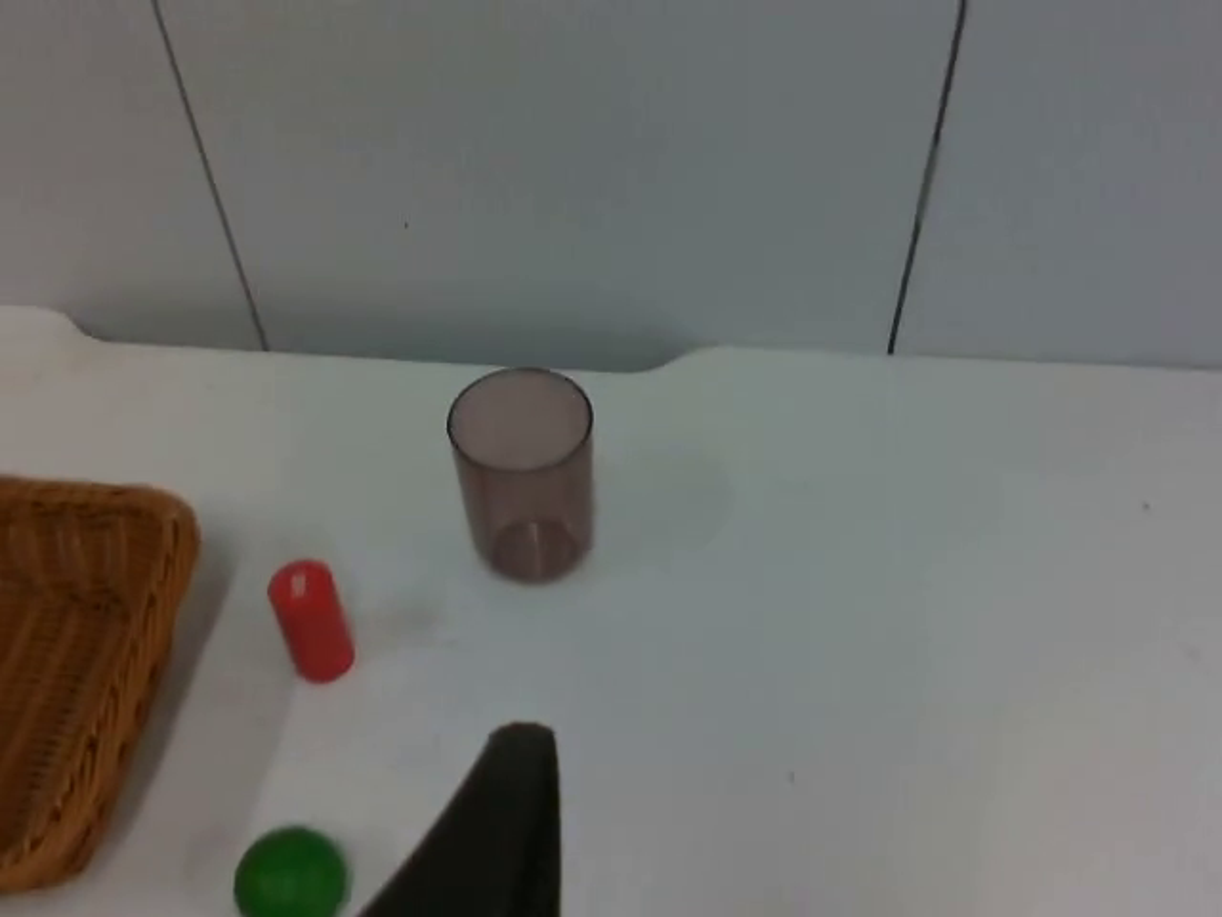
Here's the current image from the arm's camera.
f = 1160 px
Ignore everything else; how wide is the small red cylinder at <302, 593>? Roughly is fine. Use a full sentence.
Answer: The small red cylinder at <302, 593> is approximately 3 cm in width.
